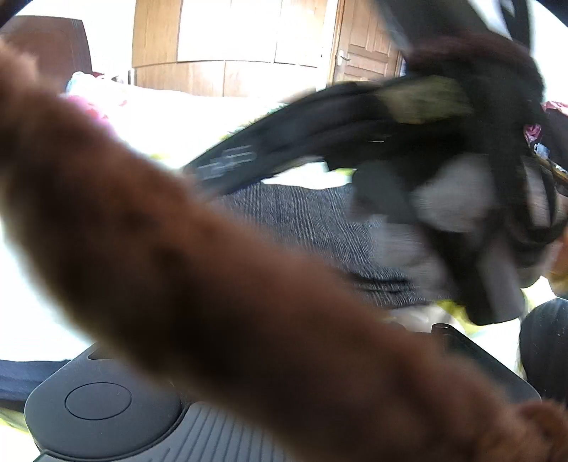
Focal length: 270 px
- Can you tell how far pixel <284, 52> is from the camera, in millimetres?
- 1823 millimetres
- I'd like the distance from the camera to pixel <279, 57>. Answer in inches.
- 72 inches
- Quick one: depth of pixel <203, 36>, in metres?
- 1.60 metres
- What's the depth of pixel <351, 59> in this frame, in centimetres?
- 236 centimetres
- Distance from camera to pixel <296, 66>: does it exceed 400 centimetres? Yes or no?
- No
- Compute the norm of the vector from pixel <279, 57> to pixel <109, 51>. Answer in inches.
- 54 inches
